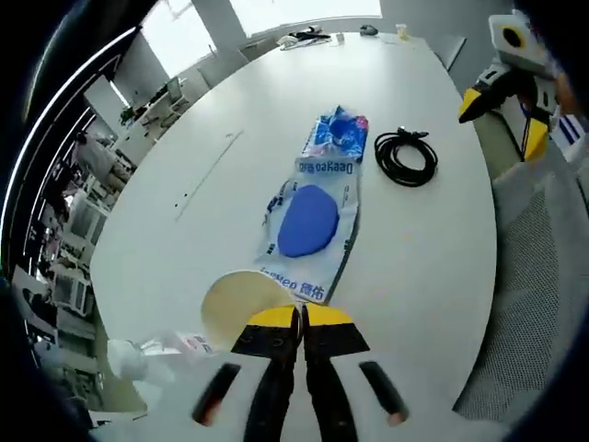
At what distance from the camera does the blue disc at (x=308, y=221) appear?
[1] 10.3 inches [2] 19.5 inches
1
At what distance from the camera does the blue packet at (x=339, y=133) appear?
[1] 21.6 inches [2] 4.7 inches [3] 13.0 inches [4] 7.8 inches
3
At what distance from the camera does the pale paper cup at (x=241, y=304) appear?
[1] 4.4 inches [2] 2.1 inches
1
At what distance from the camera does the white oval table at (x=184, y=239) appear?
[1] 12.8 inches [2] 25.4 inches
1
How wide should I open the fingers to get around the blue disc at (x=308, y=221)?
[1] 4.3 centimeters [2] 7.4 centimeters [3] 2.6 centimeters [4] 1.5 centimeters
2
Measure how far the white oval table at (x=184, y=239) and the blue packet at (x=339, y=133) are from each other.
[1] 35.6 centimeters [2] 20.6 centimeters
1
